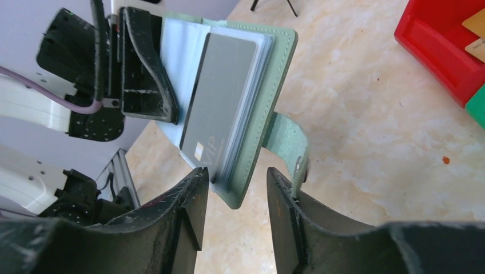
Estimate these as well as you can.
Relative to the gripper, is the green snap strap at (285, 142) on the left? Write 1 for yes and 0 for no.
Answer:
0
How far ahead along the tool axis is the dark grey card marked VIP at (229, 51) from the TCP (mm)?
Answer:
51 millimetres.
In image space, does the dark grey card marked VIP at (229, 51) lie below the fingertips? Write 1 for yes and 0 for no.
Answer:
0.
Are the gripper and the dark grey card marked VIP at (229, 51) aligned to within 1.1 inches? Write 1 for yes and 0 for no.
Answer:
0
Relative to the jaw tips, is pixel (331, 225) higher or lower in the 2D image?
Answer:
Lower.
